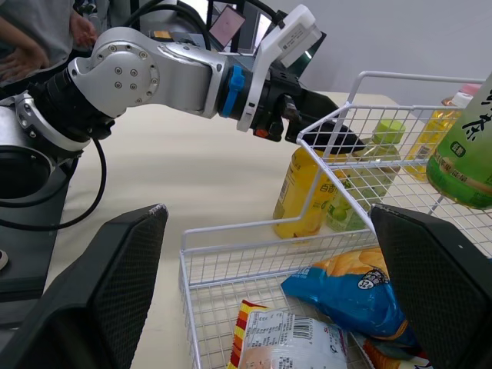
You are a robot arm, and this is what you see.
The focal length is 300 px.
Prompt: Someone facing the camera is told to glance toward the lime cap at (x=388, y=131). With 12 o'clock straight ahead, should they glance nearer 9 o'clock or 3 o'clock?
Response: 9 o'clock

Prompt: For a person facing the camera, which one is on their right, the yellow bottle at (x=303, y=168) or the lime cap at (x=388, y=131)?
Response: the yellow bottle

